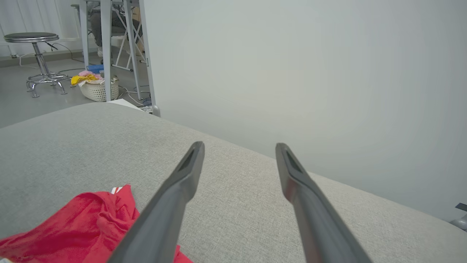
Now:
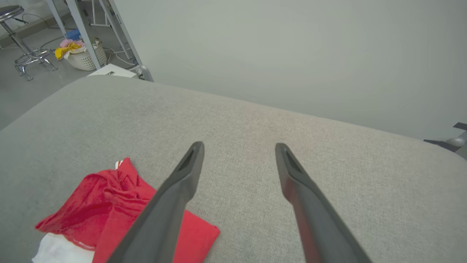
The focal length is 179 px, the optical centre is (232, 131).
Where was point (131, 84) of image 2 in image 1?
[145, 116]
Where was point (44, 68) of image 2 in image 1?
[53, 90]
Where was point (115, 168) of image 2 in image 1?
[112, 193]
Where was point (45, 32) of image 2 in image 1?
[68, 61]
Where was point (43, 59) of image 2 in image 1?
[56, 82]
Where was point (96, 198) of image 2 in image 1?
[83, 224]
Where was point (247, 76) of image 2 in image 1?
[256, 130]
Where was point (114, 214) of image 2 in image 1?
[97, 250]
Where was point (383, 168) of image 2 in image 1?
[406, 240]
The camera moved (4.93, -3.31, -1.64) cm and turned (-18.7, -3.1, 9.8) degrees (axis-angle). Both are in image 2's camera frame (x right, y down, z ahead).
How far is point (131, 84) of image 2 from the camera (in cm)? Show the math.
Match in image 1: (145, 116)
Lens distortion: small
With the camera's turn undone = (145, 116) rotated by (18.7, 3.1, -9.8) degrees = (145, 70)
Disparity in x = 145 - 131 = 14 px
Pixels from centre = 145 - 232 = -87 px
Depth = (focal length * move right - pixels from centre * move ahead) / disparity = (179 * 4.93 - (-87) * (-1.64)) / 14 = (882.47 - 142.68) / 14 = 739.79 / 14 = 52.8 cm
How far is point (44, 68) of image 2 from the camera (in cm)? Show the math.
Match in image 1: (53, 90)
Lens distortion: too large to triangulate
Estimated depth ~ 153.7 cm
